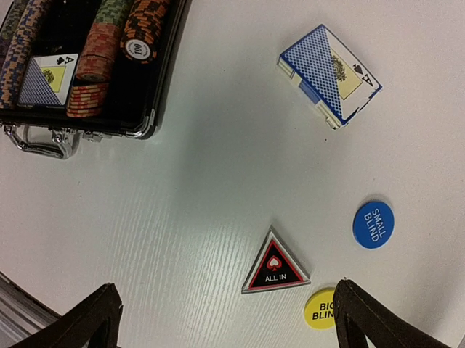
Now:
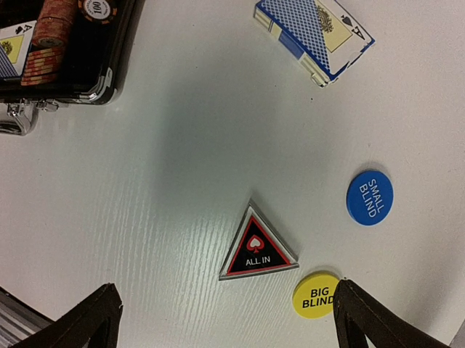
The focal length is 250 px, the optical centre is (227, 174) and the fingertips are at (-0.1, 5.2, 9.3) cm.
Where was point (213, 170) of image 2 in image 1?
[240, 200]
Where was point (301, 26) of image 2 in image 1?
[319, 76]
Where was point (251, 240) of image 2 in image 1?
[271, 260]
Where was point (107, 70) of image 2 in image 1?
[151, 111]
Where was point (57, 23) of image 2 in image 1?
[101, 61]
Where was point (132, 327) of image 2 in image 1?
[159, 334]
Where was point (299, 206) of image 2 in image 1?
[312, 232]
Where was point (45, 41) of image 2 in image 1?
[89, 76]
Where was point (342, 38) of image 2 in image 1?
[353, 85]
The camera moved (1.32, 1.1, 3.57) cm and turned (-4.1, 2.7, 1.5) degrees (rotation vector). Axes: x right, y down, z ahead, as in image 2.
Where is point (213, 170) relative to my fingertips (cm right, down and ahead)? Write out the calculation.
In image 1: (240, 200)
Lens distortion: small
Without the rotation = (240, 200) rotated by (4.1, -2.7, -1.5) degrees = (229, 182)
Parallax in x = 229 - 213 = 16 px
Pixels from centre = 229 - 227 = 2 px
Depth = (focal length × move right - pixels from centre × move ahead) / parallax = (250 × 1.32 - 2 × 3.57) / 16 = (330 - 7.14) / 16 = 322.86 / 16 = 20.2 cm
Right of the camera = (x - centre x) × depth / focal length = (213 - 227) × 20.2 / 250 = -1.1 cm
Down from the camera = (y - centre y) × depth / focal length = (170 - 174) × 20.2 / 250 = -0.3 cm
From the fingertips = (right, down, depth) - fingertips = (-1.1, -0.3, 20.2) - (-0.1, 5.2, 9.3) = (-1.0, -5.5, 10.9) cm
Would closing now pinch that exact spot? no
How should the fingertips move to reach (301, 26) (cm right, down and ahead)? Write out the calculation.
In image 1: (319, 76)
Lens distortion: too large to triangulate
Estimated depth ≈ 17.2 cm
Right of the camera ≈ 6.0 cm
Down from the camera ≈ -12.0 cm
From the fingertips = (right, down, depth) - fingertips = (6.0, -12.0, 17.2) - (-0.1, 5.2, 9.3) = (6.1, -17.2, 7.9) cm
Would closing now pinch that exact spot? no
